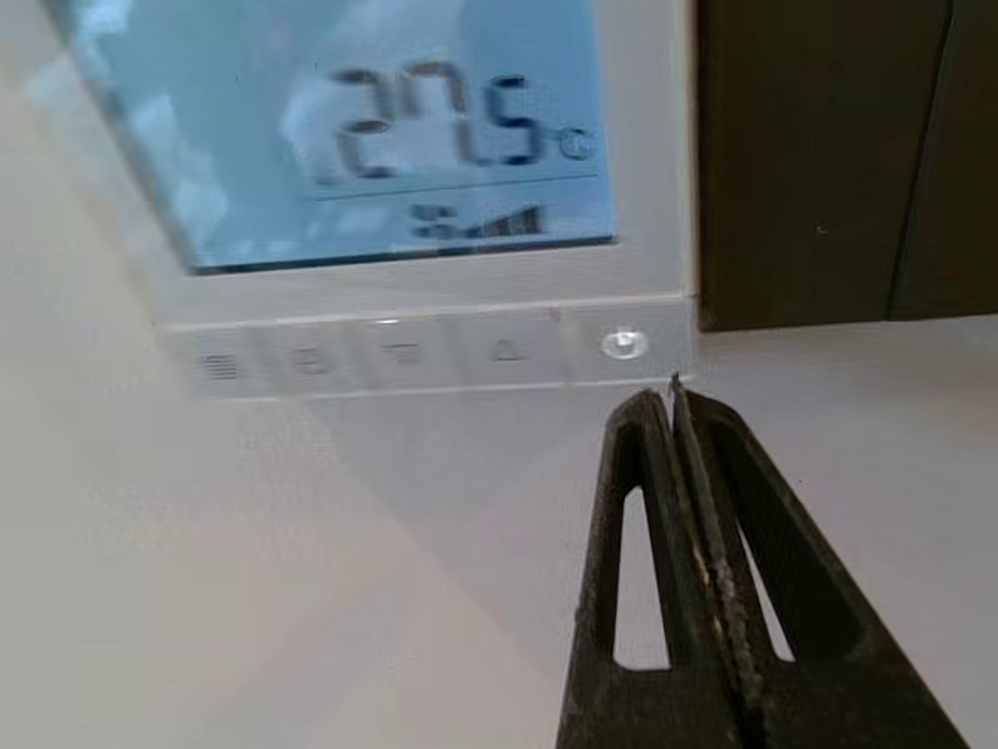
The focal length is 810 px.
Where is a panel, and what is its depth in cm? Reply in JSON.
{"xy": [419, 307], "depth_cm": 11.9}
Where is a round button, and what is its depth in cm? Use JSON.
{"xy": [625, 342], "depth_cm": 11.9}
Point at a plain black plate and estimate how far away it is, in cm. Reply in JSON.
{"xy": [959, 151], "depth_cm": 10.3}
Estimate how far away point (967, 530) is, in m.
0.168
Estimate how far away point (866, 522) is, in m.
0.168
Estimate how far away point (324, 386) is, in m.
0.131
